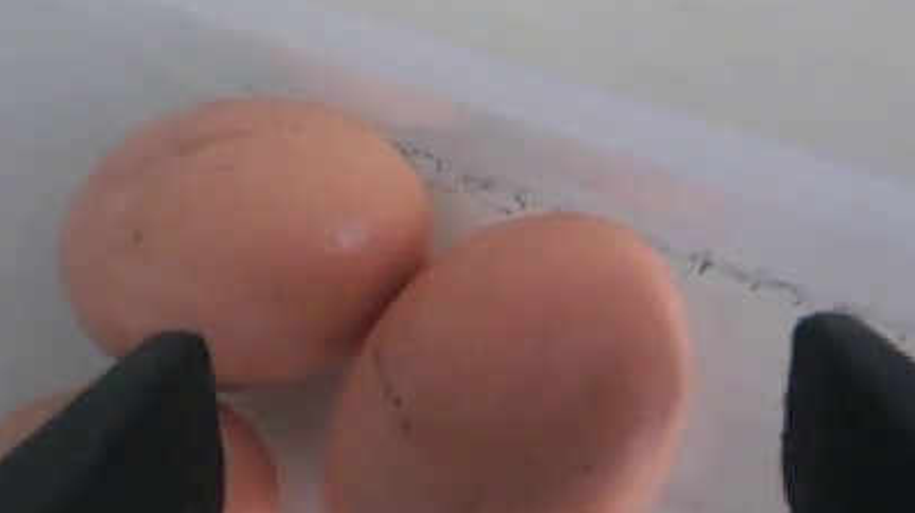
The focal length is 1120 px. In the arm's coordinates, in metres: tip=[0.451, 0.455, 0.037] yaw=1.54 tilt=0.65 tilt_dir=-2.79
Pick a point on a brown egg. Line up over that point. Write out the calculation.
Brown egg: pixel (511, 409)
Going straight down, the gripper lands at: (528, 405)
Error right in the picture ≈ -0.002 m
Error up in the picture ≈ 0.000 m
Picture right, in the arm's axes = (cos(yaw), sin(yaw)) = (cos(1.54), sin(1.54)) = (0.031, 1.000)
Picture up, in the arm's axes = (-sin(yaw), cos(yaw)) = (-1.000, 0.031)
Move = error right × picture right + error up × picture up = -0.002 × (0.031, 1.000) + 0.000 × (-1.000, 0.031) = (0.000, -0.002) m
Goal = tip + move = (0.451, 0.455) + (0.000, -0.002) = (0.451, 0.453) m
Distance to move = √(0.000² + (-0.002)²) = 0.002 m
Lined up already (within 0.02 m)? 0.002 < 0.02, so yes
